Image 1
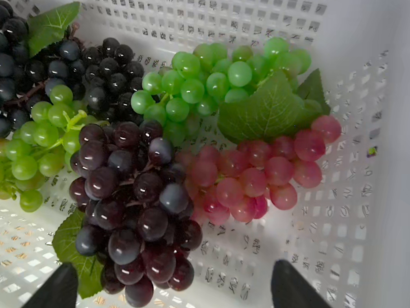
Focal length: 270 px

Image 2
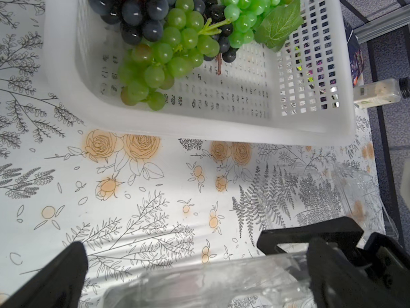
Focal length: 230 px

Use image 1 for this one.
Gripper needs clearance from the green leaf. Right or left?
right
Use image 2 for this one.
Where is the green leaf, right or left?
right
